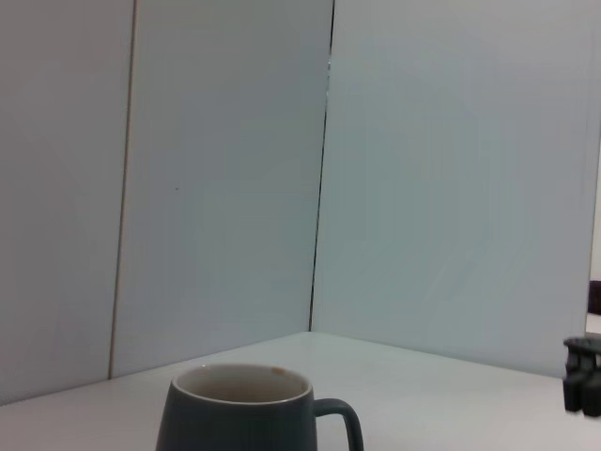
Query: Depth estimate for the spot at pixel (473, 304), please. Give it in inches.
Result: 30.6 inches.
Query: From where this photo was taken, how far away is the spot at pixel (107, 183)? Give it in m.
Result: 0.567 metres.
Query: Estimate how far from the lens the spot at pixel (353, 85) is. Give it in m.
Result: 0.875 metres.
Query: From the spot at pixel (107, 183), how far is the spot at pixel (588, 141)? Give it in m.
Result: 0.563 metres.
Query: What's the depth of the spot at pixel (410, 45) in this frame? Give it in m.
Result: 0.826 metres.
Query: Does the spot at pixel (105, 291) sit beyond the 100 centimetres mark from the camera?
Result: Nope.
